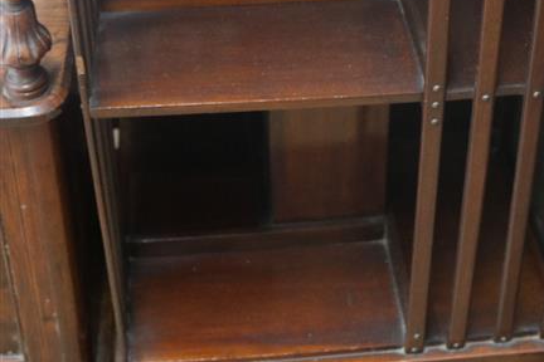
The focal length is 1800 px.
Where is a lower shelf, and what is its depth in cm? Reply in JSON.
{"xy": [262, 303], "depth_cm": 169.1}
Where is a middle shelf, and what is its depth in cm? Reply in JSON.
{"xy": [278, 18], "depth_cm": 158.1}
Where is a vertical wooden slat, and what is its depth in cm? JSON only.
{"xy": [489, 45], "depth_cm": 146.8}
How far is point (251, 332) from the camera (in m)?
1.66
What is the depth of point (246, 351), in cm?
164.0
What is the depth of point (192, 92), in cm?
148.6
